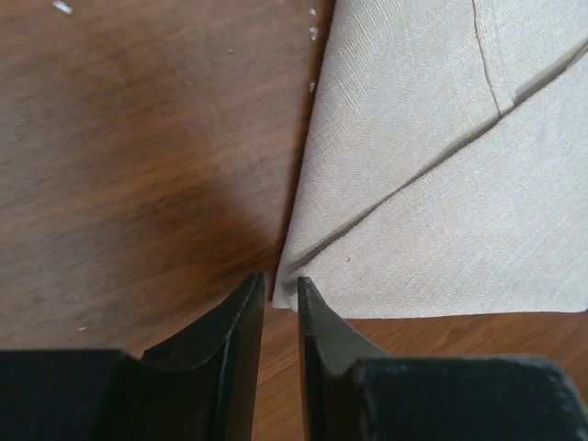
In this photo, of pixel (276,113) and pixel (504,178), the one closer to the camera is pixel (276,113).
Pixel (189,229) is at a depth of 5.7 inches.
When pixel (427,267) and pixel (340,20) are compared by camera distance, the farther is pixel (427,267).
